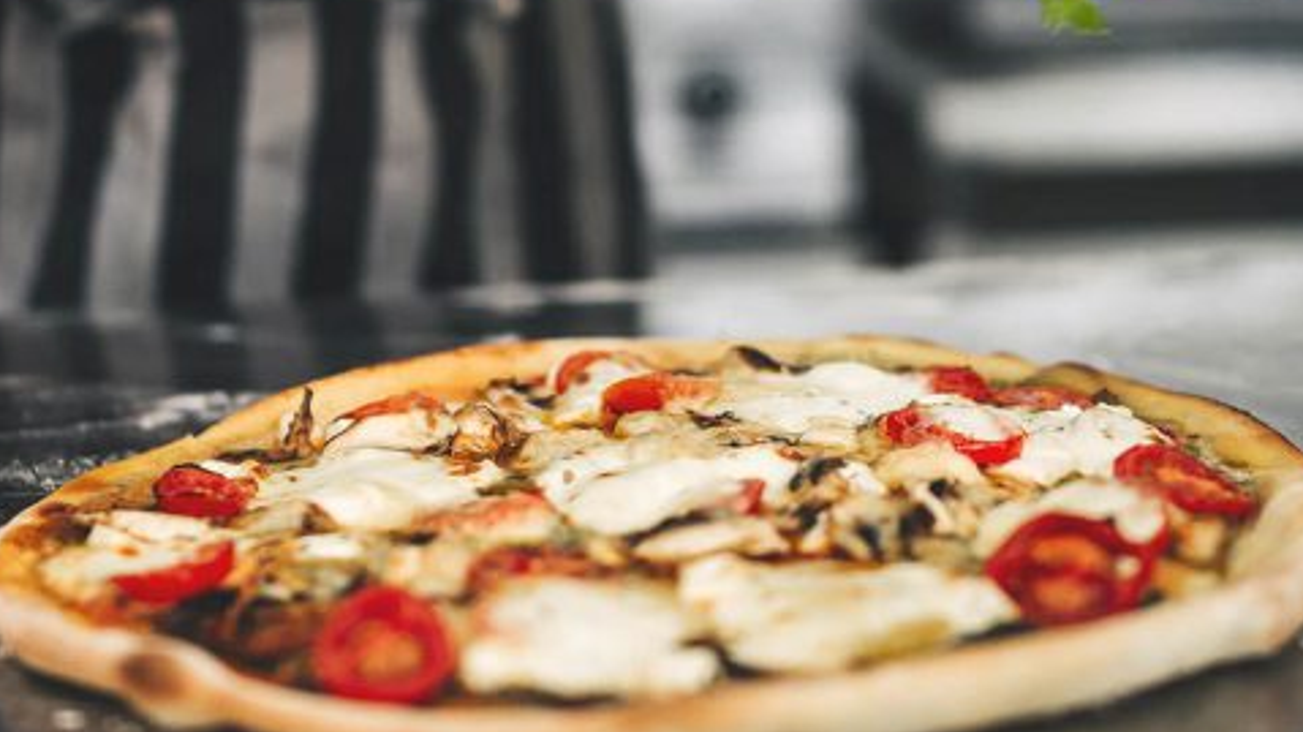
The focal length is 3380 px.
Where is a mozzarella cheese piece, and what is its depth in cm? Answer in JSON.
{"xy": [836, 610], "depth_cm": 69.5}
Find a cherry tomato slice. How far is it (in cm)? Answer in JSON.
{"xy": [1067, 570], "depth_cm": 70.5}
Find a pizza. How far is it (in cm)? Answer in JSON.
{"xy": [665, 551], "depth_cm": 73.8}
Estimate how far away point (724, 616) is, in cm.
70.1
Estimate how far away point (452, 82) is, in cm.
110.6
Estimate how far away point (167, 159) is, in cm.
107.3
